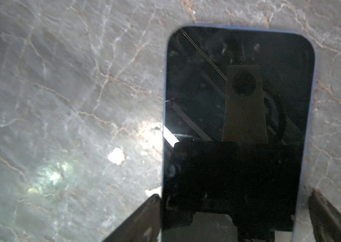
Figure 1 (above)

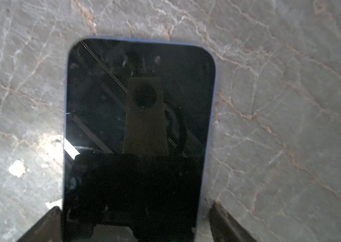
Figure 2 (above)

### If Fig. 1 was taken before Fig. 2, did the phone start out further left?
No

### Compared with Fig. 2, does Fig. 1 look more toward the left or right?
Left

